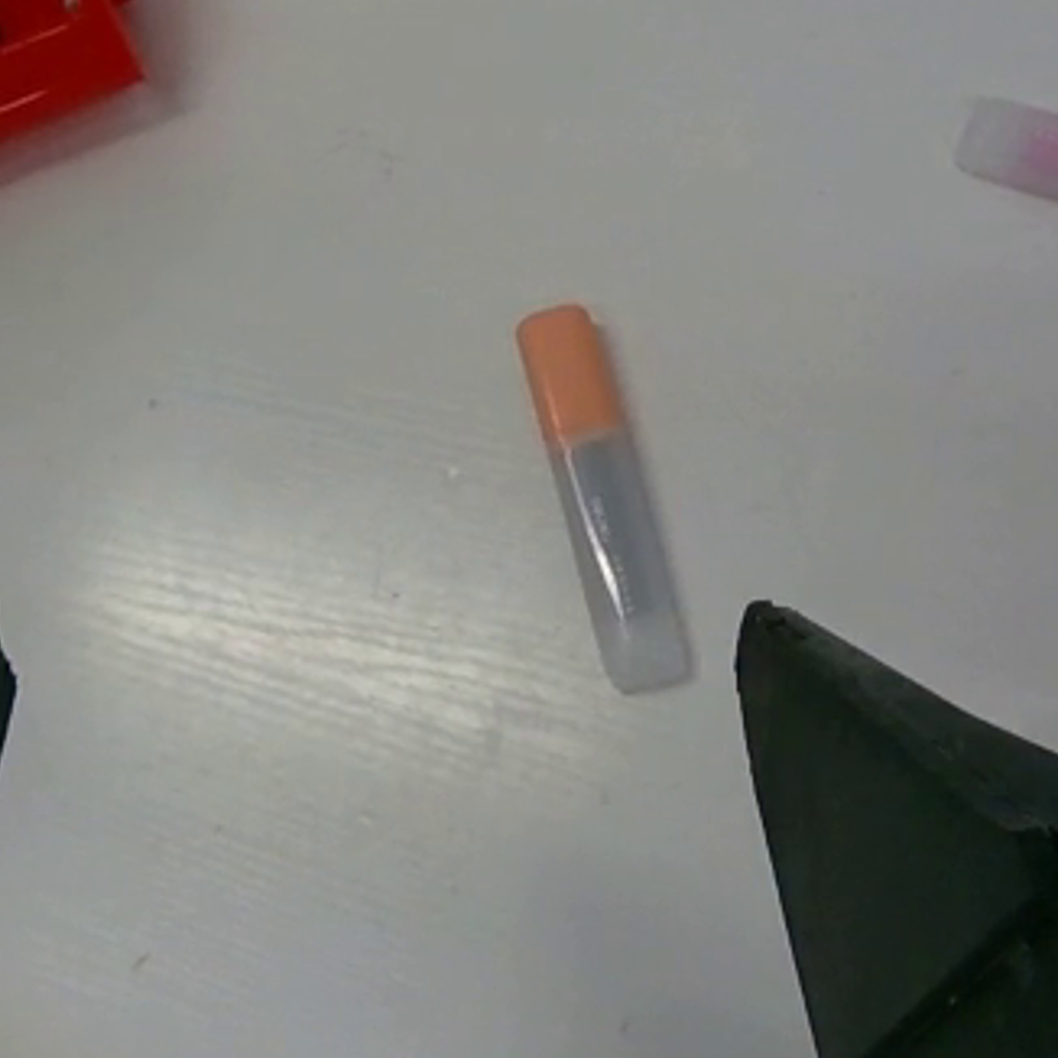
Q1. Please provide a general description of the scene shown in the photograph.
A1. The photograph looks down on a pale, lightly marked surface with a patch of reflected light. A capped marker lies near the middle, while a red object and a translucent object with a pink section are cut off by the edges of the frame. Dark gripper parts are visible at the left and right edges.

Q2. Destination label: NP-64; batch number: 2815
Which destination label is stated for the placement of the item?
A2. NP-64

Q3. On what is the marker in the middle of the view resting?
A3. The marker is resting on a pale, flat surface.

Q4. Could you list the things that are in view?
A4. A marker, a red object, a translucent and pink object, dark gripper parts, and a pale surface.

Q5. Would you say the orange-tipped stick seen at (602, 498) is wider than 5.7 cm? Yes or no?
A5. No.

Q6. How long does the orange-tipped stick seen at (602, 498) measure from end to end? A rough figure will do.
A6. 12 cm.

